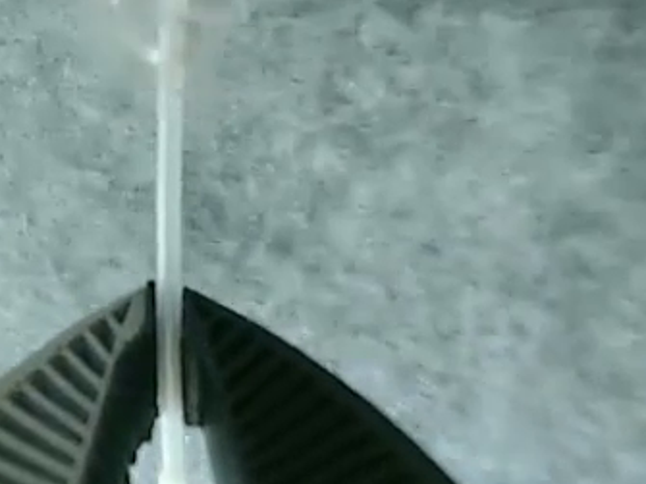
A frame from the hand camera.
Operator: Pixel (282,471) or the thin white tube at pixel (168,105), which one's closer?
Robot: pixel (282,471)
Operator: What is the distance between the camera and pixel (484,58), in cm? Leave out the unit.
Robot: 17.7
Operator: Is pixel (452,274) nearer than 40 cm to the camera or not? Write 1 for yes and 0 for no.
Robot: 1
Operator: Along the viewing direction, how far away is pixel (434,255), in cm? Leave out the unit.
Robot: 19.9
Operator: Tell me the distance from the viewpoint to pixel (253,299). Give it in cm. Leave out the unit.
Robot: 22.1
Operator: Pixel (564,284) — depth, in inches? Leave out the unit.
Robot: 7.6
